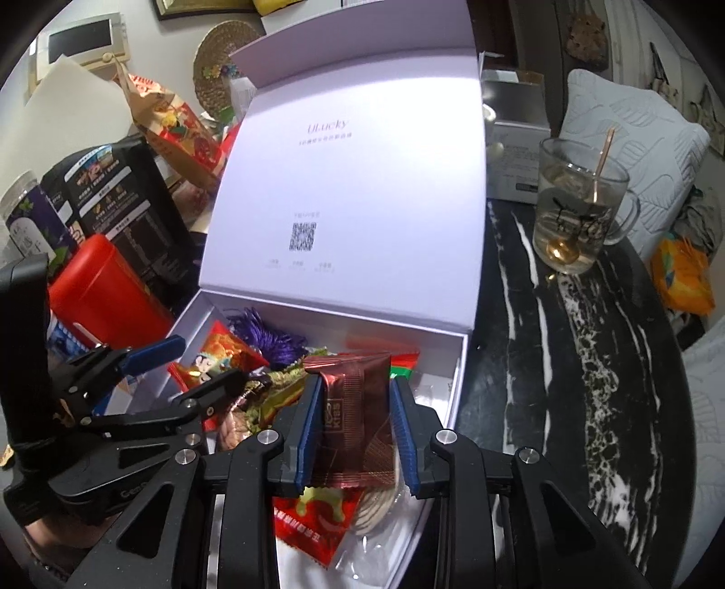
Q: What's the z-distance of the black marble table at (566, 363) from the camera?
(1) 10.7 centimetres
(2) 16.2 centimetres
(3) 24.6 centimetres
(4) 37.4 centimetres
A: 2
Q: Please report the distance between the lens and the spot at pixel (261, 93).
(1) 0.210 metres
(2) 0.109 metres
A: 1
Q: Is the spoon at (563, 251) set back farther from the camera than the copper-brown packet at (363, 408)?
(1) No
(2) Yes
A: 2
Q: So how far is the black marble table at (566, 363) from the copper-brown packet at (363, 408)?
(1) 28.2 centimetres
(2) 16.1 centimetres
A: 2
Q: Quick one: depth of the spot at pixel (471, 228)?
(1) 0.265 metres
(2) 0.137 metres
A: 2
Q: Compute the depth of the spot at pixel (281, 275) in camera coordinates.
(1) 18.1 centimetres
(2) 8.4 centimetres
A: 1
